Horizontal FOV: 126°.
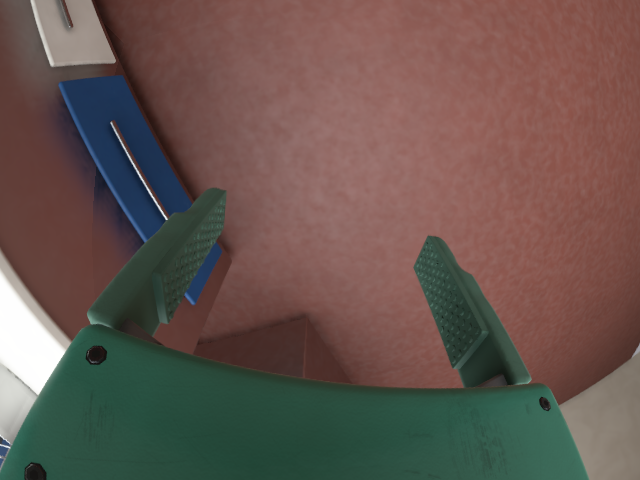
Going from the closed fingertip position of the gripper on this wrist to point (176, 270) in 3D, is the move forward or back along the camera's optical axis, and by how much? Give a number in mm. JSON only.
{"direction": "back", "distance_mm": 59}

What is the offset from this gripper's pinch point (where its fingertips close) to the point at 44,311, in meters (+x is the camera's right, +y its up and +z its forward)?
(-0.529, -0.141, 0.217)

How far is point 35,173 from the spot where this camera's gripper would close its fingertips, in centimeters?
73.6

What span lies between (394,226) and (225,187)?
28.20 inches

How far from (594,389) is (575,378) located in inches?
37.49

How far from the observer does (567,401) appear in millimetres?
2412

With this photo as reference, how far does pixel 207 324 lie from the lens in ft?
4.981

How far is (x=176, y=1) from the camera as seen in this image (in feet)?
2.380

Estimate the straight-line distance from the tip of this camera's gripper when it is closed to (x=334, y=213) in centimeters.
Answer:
102.9

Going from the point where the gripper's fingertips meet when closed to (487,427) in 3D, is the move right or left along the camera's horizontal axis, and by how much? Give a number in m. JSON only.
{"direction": "right", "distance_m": 0.029}

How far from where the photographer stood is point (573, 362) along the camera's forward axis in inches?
74.53

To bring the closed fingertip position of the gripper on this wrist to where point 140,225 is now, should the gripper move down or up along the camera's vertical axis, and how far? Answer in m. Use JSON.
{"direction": "up", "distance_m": 0.037}

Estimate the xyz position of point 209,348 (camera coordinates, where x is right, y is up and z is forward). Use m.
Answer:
(-0.625, -0.614, 1.481)

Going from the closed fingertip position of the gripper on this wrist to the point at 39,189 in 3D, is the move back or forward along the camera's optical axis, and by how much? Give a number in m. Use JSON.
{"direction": "forward", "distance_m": 0.290}

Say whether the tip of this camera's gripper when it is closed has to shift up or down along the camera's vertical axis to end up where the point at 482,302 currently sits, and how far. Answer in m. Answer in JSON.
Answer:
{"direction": "down", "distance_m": 0.029}

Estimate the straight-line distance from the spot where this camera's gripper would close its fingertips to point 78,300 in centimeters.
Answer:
65.4

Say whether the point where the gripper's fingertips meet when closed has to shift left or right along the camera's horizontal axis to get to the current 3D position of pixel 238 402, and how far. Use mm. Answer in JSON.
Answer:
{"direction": "left", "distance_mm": 16}

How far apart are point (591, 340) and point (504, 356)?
10.198ft

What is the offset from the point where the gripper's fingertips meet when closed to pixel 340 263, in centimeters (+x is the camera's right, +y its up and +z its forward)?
(8.8, -10.9, 114.5)

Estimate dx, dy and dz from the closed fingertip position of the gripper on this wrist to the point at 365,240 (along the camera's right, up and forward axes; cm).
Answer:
(19.1, -0.6, 108.4)
